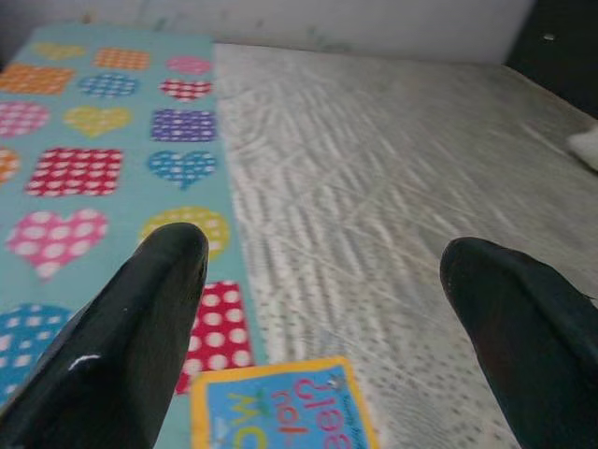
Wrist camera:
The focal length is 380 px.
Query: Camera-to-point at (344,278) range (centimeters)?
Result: Approximately 57 cm.
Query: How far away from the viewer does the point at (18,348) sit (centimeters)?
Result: Approximately 42 cm.
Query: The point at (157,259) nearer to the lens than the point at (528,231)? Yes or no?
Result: Yes.
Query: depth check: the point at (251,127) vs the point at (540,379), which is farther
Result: The point at (251,127).
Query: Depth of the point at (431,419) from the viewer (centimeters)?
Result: Approximately 43 cm.
